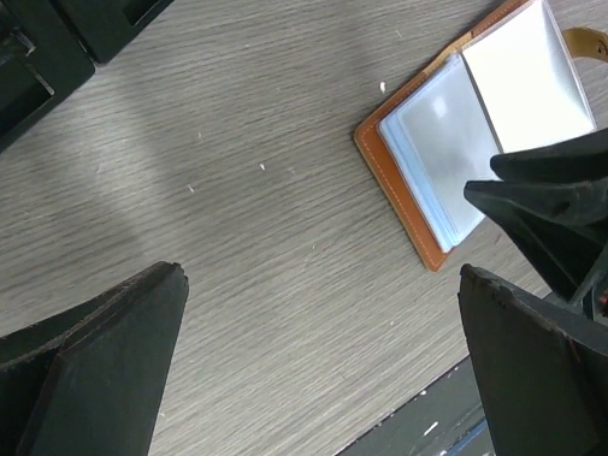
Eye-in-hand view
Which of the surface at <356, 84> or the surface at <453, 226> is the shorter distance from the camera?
the surface at <356, 84>
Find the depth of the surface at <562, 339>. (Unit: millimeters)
about 83 millimetres
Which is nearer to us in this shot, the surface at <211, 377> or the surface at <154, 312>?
the surface at <154, 312>
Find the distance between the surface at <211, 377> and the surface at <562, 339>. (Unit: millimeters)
about 176 millimetres
